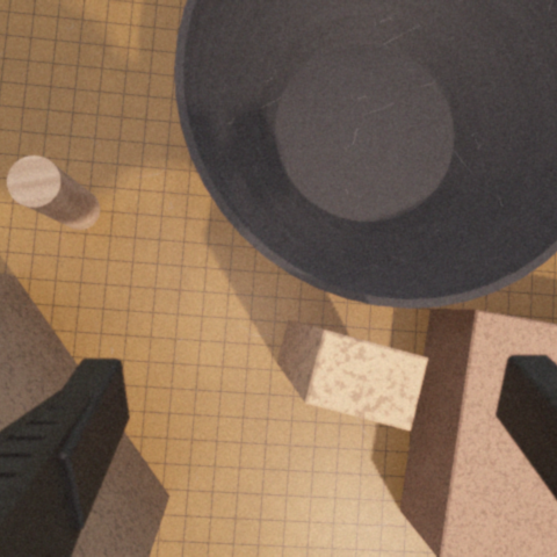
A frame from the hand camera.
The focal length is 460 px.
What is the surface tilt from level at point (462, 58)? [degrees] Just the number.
50
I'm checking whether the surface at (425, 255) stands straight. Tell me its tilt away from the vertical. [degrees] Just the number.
37
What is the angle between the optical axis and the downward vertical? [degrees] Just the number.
6
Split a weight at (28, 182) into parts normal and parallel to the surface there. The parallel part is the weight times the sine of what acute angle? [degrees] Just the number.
0
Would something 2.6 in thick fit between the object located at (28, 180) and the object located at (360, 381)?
yes
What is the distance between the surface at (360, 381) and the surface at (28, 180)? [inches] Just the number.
5.6
